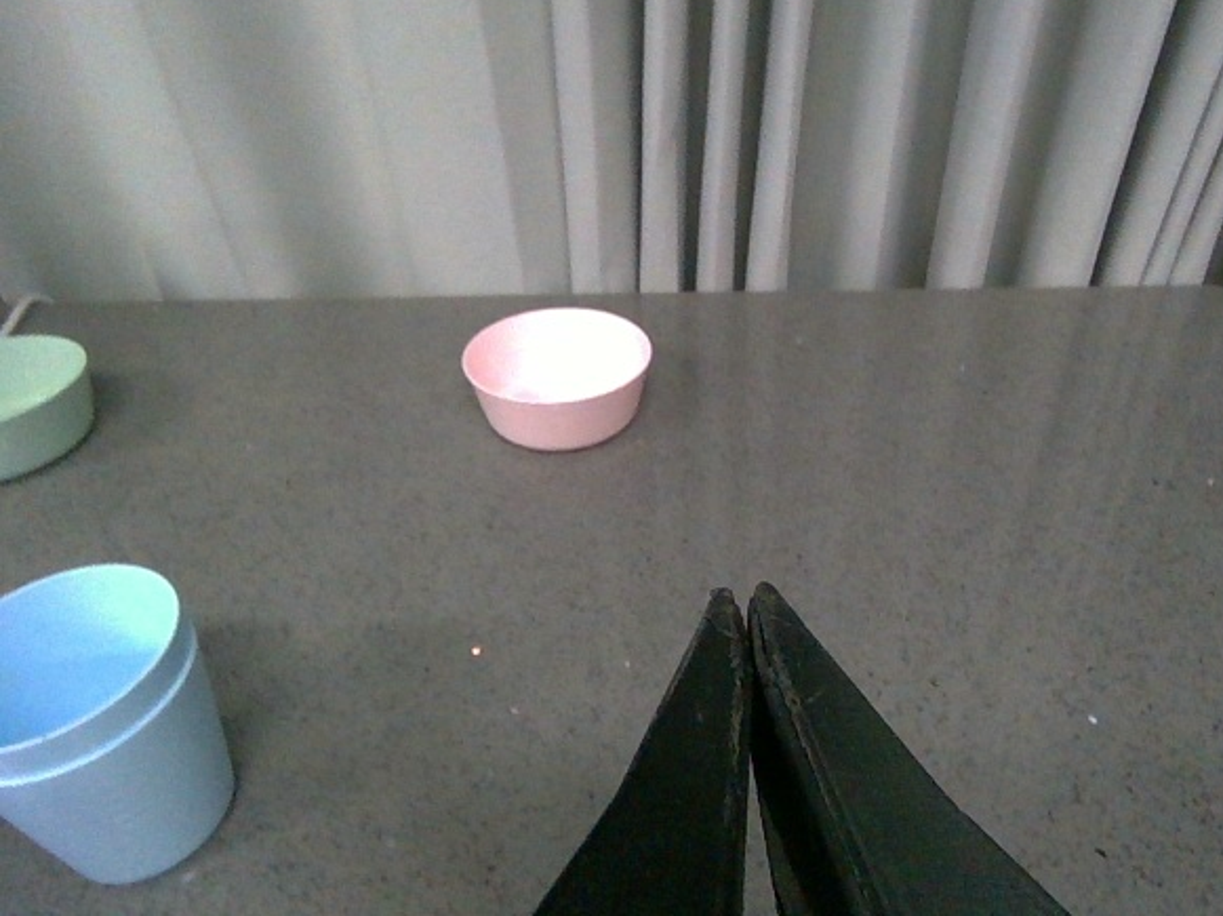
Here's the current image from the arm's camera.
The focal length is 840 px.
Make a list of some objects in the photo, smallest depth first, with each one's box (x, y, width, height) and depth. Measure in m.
- light blue cup: [0, 564, 234, 320], 0.261 m
- light green bowl: [0, 335, 93, 147], 0.539 m
- pink bowl: [461, 307, 192, 144], 0.577 m

